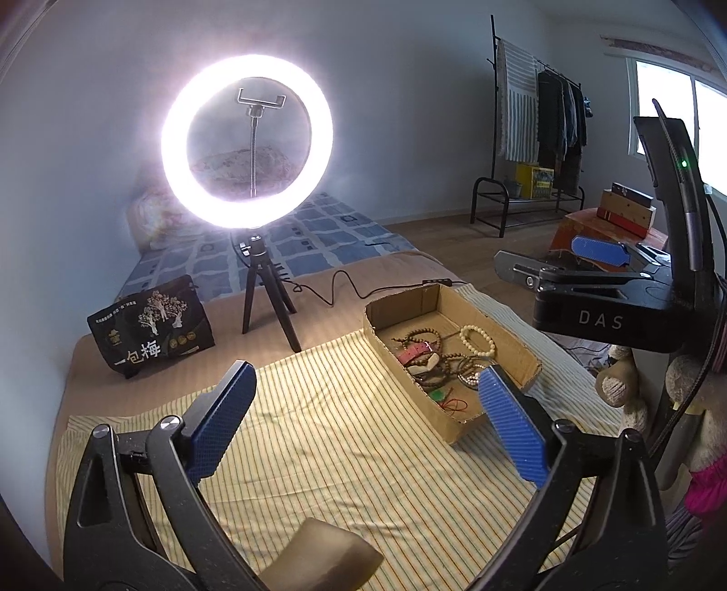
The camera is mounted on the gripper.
the box at column 505, row 332 camera depth	39.8 cm
depth order point column 348, row 123 vs point column 571, row 205 - farther	point column 571, row 205
point column 214, row 293 camera range	65.1 cm
point column 286, row 470 distance from viewpoint	27.7 cm
